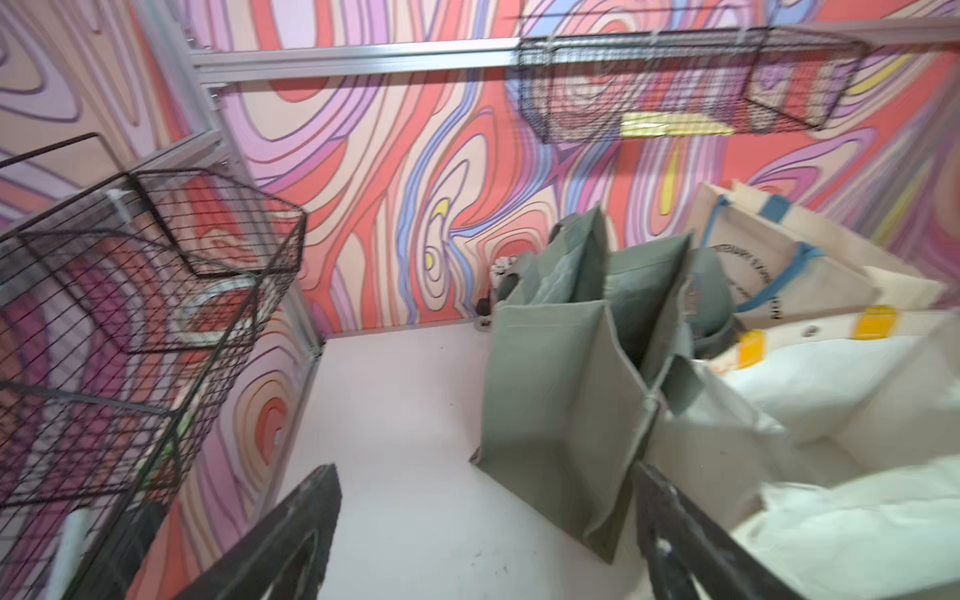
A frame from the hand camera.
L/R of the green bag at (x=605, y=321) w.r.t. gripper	right
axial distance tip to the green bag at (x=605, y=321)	18.8 centimeters
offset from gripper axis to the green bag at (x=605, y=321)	right 10.7 centimeters / down 6.3 centimeters
